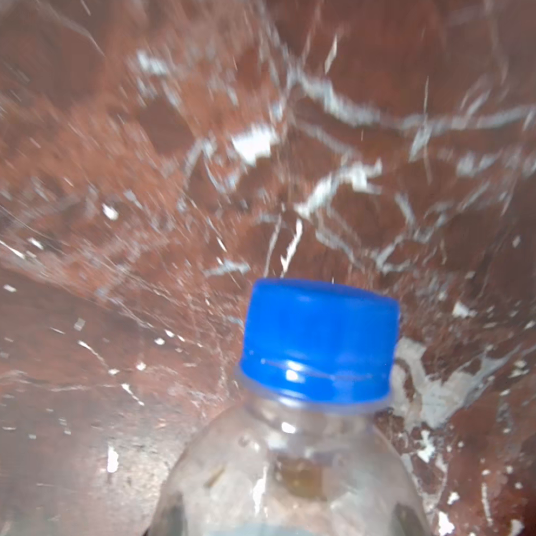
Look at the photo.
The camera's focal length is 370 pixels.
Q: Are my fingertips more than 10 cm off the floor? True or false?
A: false
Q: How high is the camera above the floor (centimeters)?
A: 16.9 cm
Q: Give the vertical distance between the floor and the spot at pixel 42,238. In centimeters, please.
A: 0.0 cm
